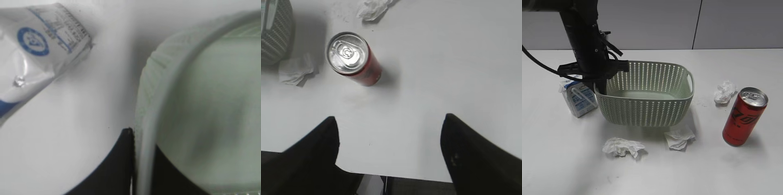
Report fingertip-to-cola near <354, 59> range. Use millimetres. 143 millimeters.
